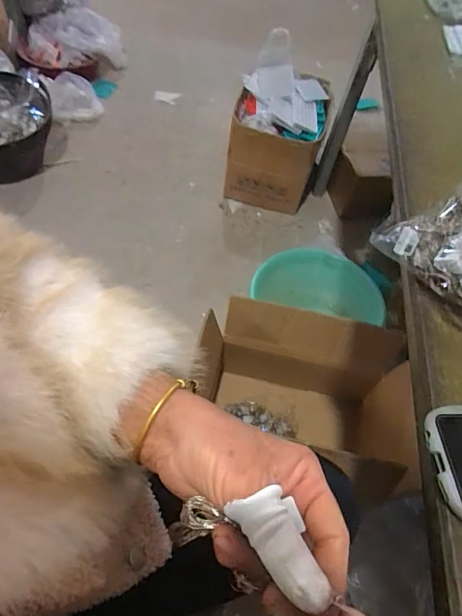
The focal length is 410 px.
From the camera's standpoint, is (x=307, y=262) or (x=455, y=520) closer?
(x=455, y=520)

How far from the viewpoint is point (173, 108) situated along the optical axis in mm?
1789

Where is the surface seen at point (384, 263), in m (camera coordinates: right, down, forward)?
(0.512, -0.148, 1.401)

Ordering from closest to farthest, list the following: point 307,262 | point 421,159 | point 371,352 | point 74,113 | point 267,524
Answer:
1. point 267,524
2. point 421,159
3. point 371,352
4. point 307,262
5. point 74,113

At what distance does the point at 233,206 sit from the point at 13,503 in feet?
4.551

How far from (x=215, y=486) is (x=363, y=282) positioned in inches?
45.01

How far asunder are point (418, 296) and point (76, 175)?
1393mm

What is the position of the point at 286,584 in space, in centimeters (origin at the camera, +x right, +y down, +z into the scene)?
(2.6, 13.1, 19.4)

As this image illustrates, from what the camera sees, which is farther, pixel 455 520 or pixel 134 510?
pixel 134 510

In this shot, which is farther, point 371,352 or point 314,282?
point 314,282

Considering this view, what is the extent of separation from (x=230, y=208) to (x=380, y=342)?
79.8 cm

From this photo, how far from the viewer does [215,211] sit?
57.28 inches

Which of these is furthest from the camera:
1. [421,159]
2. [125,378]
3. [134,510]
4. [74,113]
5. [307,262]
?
[74,113]

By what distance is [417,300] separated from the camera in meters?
0.423

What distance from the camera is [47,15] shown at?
1.752 meters

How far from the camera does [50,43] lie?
70.43 inches

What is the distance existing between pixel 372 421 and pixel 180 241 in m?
0.844

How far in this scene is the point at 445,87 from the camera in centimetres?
69.1

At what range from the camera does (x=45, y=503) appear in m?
0.205

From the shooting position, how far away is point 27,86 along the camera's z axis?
130.8 centimetres

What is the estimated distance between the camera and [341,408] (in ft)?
3.671

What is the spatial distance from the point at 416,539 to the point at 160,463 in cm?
70.9

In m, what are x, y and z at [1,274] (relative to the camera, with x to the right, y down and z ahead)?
(-0.148, -0.022, 0.263)
